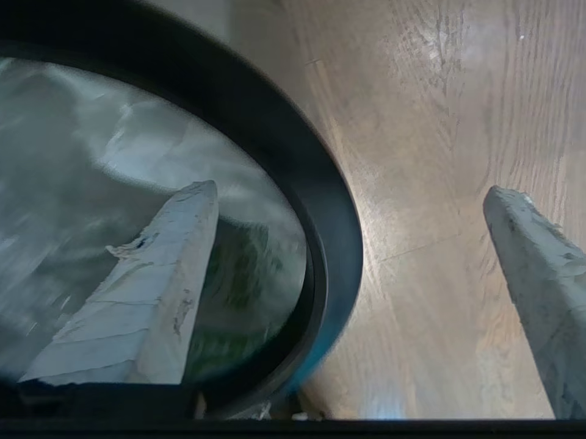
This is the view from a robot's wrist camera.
Q: Which one's nearer, pixel x=373, y=403 or pixel x=531, y=139?
[a] pixel x=373, y=403 [b] pixel x=531, y=139
A: b
Q: Which one's nearer, pixel x=436, y=47 or pixel x=483, y=383?
[a] pixel x=483, y=383 [b] pixel x=436, y=47
A: b
Q: How far is pixel x=373, y=403 to pixel x=436, y=47?
[a] 26.3 centimetres [b] 68.6 centimetres [c] 42.5 centimetres [d] 16.3 centimetres
A: b
